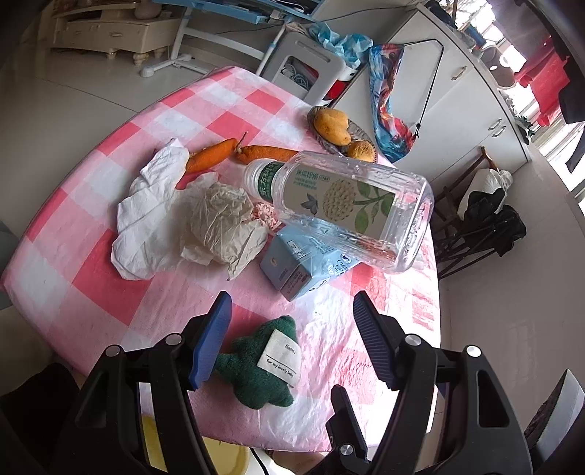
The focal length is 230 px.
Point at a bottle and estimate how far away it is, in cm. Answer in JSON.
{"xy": [372, 212], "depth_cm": 12.6}
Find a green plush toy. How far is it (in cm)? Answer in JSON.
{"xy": [256, 388], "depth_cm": 13.3}
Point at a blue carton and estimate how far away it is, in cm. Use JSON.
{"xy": [297, 262], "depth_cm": 17.4}
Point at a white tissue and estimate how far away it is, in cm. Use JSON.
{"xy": [165, 225], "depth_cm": 17.3}
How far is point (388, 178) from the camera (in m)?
0.121
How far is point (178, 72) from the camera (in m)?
1.087
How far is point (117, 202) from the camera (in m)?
0.162
